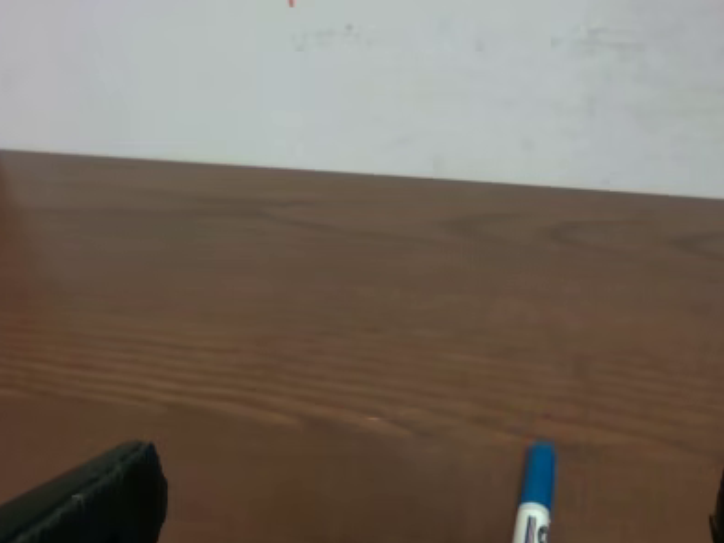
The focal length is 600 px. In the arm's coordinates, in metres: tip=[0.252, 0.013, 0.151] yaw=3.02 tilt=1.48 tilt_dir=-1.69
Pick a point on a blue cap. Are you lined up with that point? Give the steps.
Blue cap: pixel (540, 455)
Spot straight below the gripper: below the picture
Error right in the picture ≈ 0.057 m
Error up in the picture ≈ 0.148 m
Picture right, in the arm's axes = (cos(yaw), sin(yaw)) = (cos(3.02), sin(3.02)) = (-0.993, 0.121)
Picture up, in the arm's axes = (-sin(yaw), cos(yaw)) = (-0.121, -0.993)
Move = error right × picture right + error up × picture up = 0.057 × (-0.993, 0.121) + 0.148 × (-0.121, -0.993) = (-0.075, -0.140) m
Goal = tip + move = (0.252, 0.013) + (-0.075, -0.140) = (0.177, -0.127) m
Distance to move = √((-0.075)² + (-0.140)²) = 0.159 m
Lined up (within 0.02 m)? 0.159 ≥ 0.02, so no
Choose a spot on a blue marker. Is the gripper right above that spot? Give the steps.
Blue marker: pixel (533, 516)
Spot straight below the gripper: below the picture
Error right in the picture ≈ 0.048 m
Error up in the picture ≈ 0.108 m
Picture right, in the arm's axes = (cos(yaw), sin(yaw)) = (cos(3.02), sin(3.02)) = (-0.993, 0.121)
Picture up, in the arm's axes = (-sin(yaw), cos(yaw)) = (-0.121, -0.993)
Move = error right × picture right + error up × picture up = 0.048 × (-0.993, 0.121) + 0.108 × (-0.121, -0.993) = (-0.061, -0.101) m
Goal = tip + move = (0.252, 0.013) + (-0.061, -0.101) = (0.191, -0.088) m
Distance to move = √((-0.061)² + (-0.101)²) = 0.118 m
Lined up (within 0.02 m)? 0.118 ≥ 0.02, so no
